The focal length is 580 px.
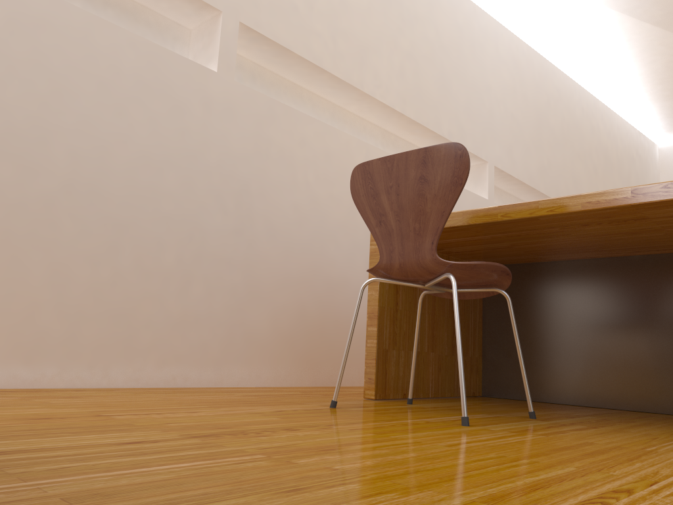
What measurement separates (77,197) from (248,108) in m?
0.83

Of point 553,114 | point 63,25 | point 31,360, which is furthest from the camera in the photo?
point 553,114

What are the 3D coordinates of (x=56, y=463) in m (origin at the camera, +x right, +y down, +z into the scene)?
(-0.33, 0.25, 0.69)

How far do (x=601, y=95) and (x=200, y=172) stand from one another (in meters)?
5.42

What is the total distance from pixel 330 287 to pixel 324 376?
0.40m

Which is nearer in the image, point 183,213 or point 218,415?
point 218,415

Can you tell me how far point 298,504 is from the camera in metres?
0.56

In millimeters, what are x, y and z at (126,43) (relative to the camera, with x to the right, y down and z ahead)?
(-723, -718, 2006)

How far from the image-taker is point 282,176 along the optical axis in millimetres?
2501

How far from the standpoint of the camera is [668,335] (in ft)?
6.65

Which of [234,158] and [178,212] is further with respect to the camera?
[234,158]

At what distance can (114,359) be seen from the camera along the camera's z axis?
1888 mm

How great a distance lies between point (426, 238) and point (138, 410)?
81 centimetres

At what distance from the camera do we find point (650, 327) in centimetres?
207

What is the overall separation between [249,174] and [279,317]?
60cm

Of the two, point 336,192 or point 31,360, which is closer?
point 31,360

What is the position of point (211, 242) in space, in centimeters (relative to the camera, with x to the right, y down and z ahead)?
(-47, -4, 220)

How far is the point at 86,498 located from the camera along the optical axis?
1.79 ft

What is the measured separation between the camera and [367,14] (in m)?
3.05

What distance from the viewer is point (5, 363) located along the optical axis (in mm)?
1650

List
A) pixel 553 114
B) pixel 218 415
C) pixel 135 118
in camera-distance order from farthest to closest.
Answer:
1. pixel 553 114
2. pixel 135 118
3. pixel 218 415

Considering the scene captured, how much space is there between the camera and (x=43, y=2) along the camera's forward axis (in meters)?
1.81

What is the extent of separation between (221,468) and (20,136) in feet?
4.68
